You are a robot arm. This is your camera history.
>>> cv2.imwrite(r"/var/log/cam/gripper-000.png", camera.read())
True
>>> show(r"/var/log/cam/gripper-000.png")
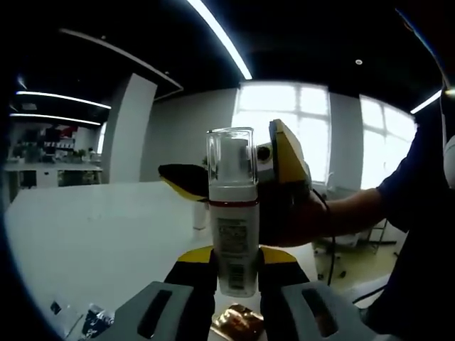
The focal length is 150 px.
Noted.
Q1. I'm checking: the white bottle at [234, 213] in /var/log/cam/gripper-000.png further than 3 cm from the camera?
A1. Yes

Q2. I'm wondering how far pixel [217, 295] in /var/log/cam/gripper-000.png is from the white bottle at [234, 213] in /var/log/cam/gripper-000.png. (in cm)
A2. 19 cm

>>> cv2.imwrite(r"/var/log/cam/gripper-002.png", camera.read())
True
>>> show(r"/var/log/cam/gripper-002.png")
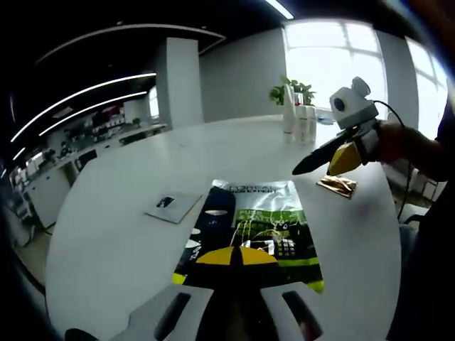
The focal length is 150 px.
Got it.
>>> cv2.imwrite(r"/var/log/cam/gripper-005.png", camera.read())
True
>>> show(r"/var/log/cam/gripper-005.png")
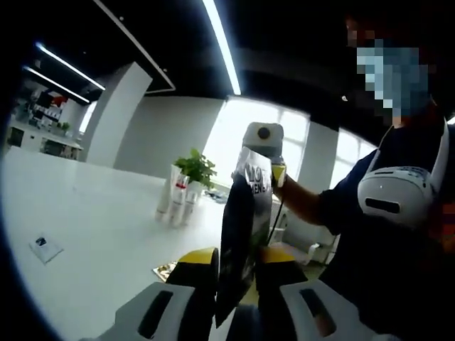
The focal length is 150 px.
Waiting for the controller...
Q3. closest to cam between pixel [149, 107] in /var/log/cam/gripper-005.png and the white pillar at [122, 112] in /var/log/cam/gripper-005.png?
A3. The white pillar at [122, 112] in /var/log/cam/gripper-005.png

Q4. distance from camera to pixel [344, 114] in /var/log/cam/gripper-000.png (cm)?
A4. 190 cm

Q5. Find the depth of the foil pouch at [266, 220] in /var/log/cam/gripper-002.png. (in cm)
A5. 15 cm

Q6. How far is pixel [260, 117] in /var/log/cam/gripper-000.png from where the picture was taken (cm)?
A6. 242 cm

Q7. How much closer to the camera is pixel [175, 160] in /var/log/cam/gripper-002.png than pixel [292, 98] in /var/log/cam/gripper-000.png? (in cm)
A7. 187 cm

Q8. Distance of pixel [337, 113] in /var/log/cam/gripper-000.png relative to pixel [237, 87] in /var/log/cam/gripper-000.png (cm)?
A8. 190 cm

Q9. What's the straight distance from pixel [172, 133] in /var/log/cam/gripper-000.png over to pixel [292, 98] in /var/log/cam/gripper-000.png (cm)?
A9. 255 cm

